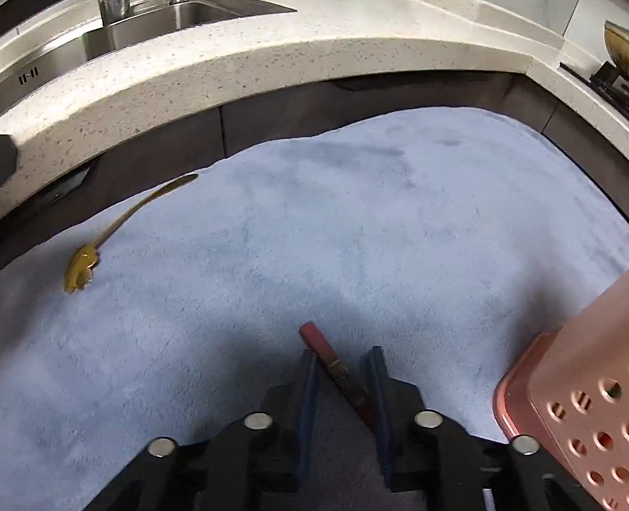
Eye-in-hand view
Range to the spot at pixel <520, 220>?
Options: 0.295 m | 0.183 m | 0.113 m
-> 0.183 m
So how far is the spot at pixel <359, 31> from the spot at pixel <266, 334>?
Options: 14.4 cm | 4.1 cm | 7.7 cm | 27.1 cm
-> 27.1 cm
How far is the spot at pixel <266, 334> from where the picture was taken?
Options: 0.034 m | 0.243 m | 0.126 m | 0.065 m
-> 0.126 m
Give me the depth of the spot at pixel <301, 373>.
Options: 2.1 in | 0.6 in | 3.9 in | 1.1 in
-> 3.9 in
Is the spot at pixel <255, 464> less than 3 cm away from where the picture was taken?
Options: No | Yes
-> No
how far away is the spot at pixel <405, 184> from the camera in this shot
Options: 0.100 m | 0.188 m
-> 0.188 m
